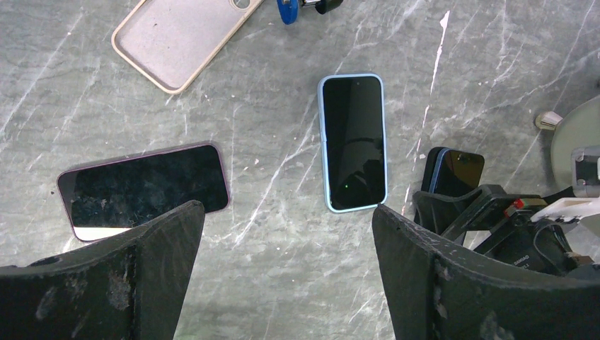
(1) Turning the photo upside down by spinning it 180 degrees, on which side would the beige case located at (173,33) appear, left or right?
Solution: right
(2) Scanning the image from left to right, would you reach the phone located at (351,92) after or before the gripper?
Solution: after
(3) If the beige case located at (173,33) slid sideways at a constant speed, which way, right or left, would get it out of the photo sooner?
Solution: left
